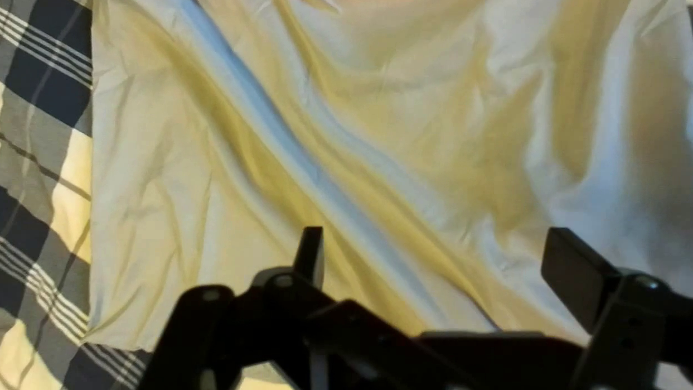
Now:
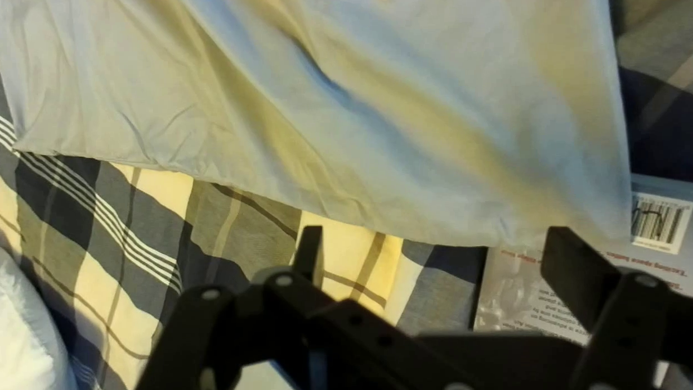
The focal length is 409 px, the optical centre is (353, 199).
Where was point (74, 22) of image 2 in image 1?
[203, 235]
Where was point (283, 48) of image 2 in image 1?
[461, 306]
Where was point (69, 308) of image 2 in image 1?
out of view
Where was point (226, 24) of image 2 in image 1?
[401, 277]
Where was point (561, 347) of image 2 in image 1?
on the gripper
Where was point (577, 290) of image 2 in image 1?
on the gripper
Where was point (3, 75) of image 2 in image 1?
[92, 266]
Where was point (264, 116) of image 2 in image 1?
hidden
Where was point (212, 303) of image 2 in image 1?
on the gripper
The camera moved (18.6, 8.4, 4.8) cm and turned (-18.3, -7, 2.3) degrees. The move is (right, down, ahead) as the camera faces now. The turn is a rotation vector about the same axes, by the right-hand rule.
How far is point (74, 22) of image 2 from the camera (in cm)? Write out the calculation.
Same point in image 1: (203, 235)
Lens distortion: small
Corrected for the turn = (203, 235) rotated by (18.3, 7, -2.3) degrees = (254, 109)
Parallax in x = 254 − 74 = 180 px
Pixels from centre = 254 − 353 = -99 px
Depth = (focal length × move right − pixels from centre × move ahead) / parallax = (409 × 18.6 − (-99) × 4.8) / 180 = (7607.4 − (-475.2)) / 180 = 8082.6 / 180 = 44.9 cm
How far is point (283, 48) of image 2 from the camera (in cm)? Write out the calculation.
Same point in image 1: (461, 306)
Lens distortion: small
Corrected for the turn = (461, 306) rotated by (18.3, 7, -2.3) degrees = (514, 169)
Parallax in x = 514 − 283 = 231 px
Pixels from centre = 514 − 353 = 161 px
Depth = (focal length × move right − pixels from centre × move ahead) / parallax = (409 × 18.6 − 161 × 4.8) / 231 = (7607.4 − 772.8) / 231 = 6834.6 / 231 = 29.6 cm
